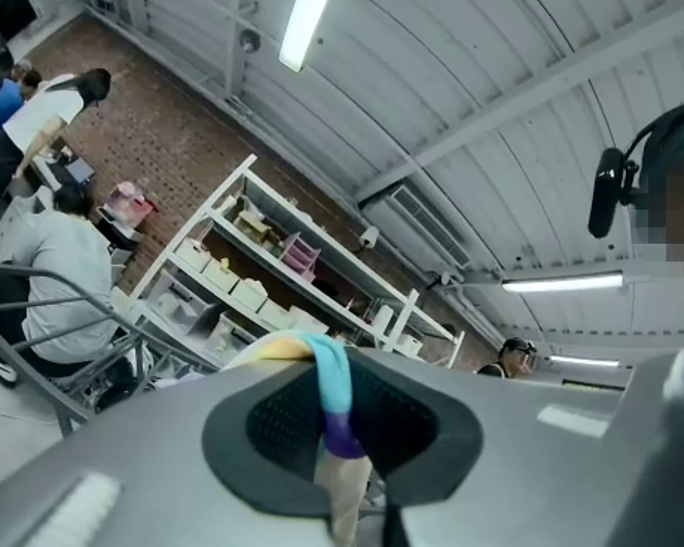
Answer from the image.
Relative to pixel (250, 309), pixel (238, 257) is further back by 0.50 metres.
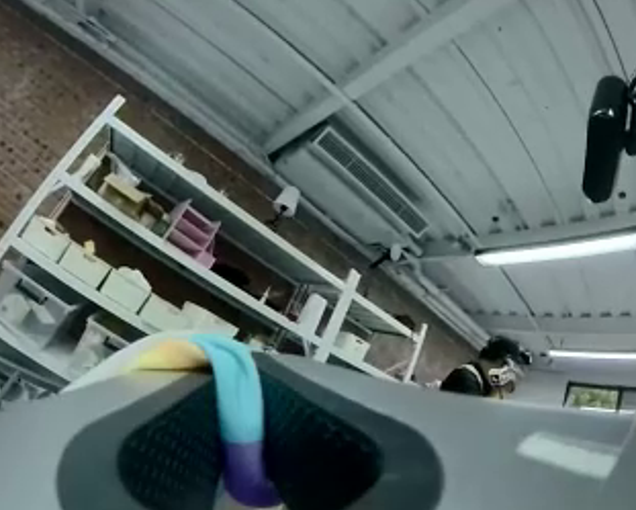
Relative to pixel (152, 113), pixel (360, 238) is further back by 1.12 metres.
